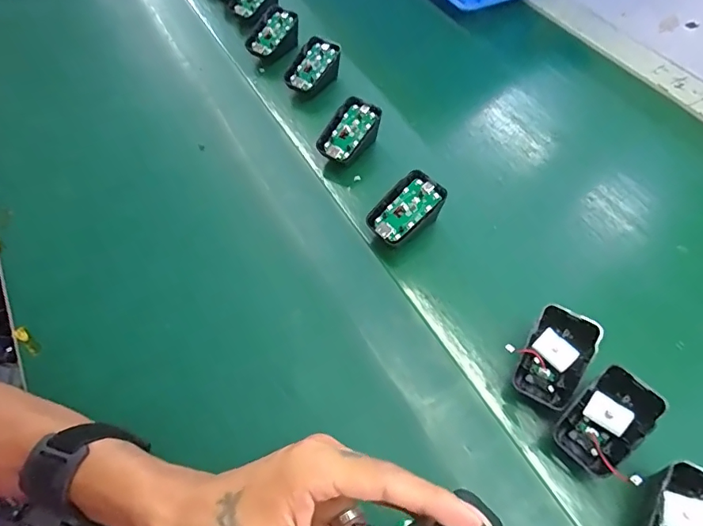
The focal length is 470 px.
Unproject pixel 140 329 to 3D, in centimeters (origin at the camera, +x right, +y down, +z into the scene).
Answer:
(-22.5, 7.1, 49.7)

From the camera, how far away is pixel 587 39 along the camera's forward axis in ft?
2.001

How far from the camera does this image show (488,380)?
360 mm

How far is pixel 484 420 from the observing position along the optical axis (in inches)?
13.28

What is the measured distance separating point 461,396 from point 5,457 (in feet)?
0.969

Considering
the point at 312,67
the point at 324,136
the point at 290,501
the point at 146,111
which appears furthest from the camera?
the point at 146,111

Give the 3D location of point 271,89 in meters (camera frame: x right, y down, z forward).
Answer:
(-0.097, -0.211, 0.567)

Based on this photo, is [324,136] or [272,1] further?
[272,1]

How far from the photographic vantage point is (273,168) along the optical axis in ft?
1.592

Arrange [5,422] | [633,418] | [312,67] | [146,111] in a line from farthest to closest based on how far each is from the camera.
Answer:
[146,111] → [312,67] → [633,418] → [5,422]

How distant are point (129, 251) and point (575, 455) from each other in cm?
43.7

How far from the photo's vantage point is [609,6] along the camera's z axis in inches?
25.40

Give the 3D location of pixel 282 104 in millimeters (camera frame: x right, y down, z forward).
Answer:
(-81, -186, 546)

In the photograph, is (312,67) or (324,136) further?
(312,67)

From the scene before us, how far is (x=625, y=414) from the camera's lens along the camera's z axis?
12.62 inches

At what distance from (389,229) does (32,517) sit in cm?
31.3

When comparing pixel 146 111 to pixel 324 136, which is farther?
pixel 146 111

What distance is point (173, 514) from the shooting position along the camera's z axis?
0.756 feet

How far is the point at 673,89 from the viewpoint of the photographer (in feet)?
1.776

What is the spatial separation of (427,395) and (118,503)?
209 mm

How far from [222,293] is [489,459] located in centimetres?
32.9

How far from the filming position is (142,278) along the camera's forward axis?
1.618ft

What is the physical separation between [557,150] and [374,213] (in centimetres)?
22.7
